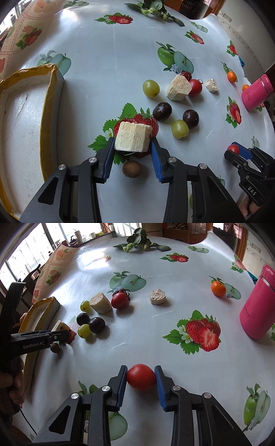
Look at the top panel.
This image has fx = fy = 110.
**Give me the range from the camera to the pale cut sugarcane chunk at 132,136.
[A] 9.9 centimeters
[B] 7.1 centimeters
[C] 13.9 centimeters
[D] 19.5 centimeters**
A

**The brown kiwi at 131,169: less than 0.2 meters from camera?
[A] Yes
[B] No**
A

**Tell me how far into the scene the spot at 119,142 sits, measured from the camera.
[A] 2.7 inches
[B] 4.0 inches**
B

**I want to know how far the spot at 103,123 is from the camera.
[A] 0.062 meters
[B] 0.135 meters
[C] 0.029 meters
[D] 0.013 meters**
B

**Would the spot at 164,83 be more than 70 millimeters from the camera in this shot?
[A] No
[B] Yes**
B

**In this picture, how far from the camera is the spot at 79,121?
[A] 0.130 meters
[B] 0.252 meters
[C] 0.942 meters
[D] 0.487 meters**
A

